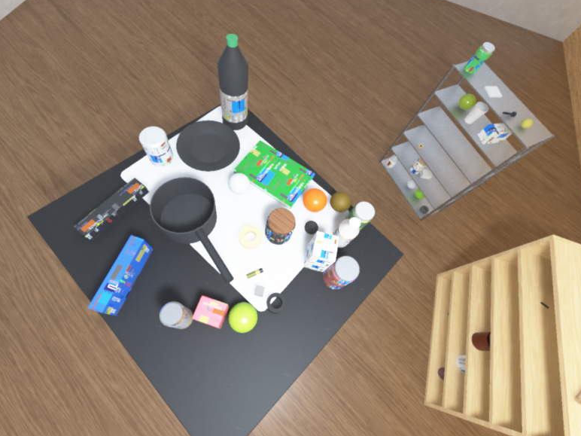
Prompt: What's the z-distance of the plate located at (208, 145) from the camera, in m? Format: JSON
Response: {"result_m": 0.971}

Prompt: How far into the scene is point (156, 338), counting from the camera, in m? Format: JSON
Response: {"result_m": 0.732}

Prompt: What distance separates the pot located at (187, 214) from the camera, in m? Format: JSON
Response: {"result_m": 0.866}

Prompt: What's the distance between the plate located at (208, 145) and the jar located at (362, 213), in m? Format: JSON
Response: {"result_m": 0.553}

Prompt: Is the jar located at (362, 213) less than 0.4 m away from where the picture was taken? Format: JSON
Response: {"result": false}

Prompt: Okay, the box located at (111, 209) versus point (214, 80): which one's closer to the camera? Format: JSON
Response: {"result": "box located at (111, 209)"}

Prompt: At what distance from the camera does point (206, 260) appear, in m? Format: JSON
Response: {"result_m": 0.827}

